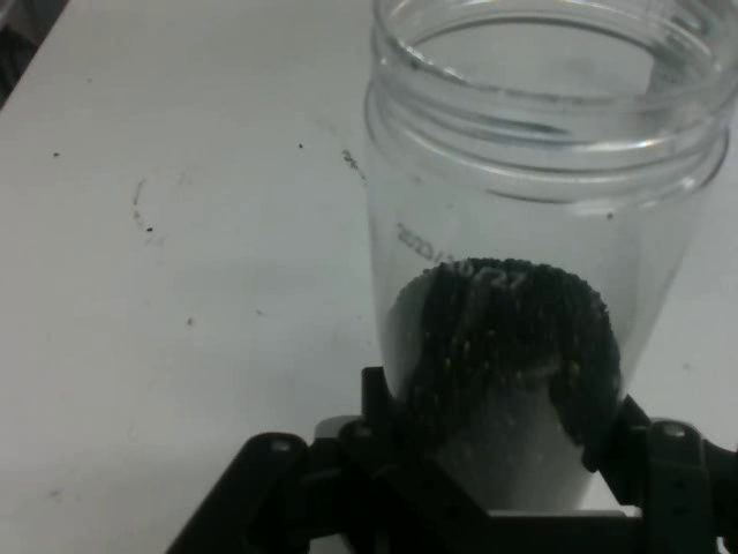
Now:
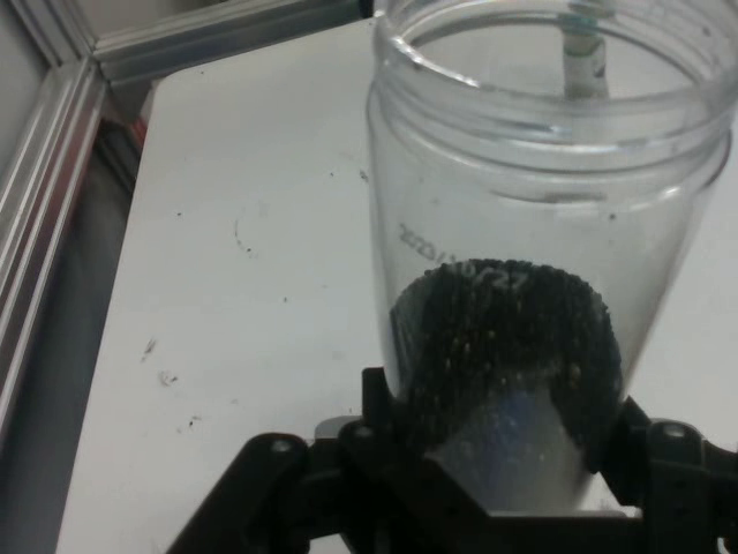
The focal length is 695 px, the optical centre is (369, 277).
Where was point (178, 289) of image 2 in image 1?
[17, 268]
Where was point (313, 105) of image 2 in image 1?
[290, 51]
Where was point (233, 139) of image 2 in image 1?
[167, 69]
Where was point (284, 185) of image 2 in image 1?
[227, 145]
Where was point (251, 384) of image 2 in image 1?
[93, 467]
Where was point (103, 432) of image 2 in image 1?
out of view
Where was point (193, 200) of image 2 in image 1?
[83, 139]
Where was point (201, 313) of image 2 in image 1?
[42, 316]
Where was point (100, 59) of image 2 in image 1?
out of view
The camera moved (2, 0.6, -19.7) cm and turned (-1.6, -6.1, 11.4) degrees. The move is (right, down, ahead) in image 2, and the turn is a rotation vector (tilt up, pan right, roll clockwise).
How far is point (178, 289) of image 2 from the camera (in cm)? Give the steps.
In image 1: (17, 268)
Lens distortion: small
Corrected for the turn = (17, 268) rotated by (1.6, 6.1, -11.4) degrees = (108, 309)
Parallax in x = 108 - 178 = -70 px
Pixels from centre = 108 - 369 = -261 px
Depth = (focal length * move right - pixels from centre * move ahead) / parallax = (695 * 2 - (-261) * (-19.7)) / (-70) = (1390 - 5141.7) / (-70) = -3751.7 / (-70) = 53.6 cm
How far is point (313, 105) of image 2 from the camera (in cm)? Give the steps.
In image 1: (290, 51)
Lens distortion: small
Corrected for the turn = (290, 51) rotated by (1.6, 6.1, -11.4) degrees = (319, 45)
Parallax in y = 45 - 105 = -60 px
Pixels from centre = 45 - 277 = -232 px
Depth = (focal length * move down - pixels from centre * move ahead) / parallax = (695 * 0.6 - (-232) * (-19.7)) / (-60) = (417 - 4570.4) / (-60) = -4153.4 / (-60) = 69.2 cm
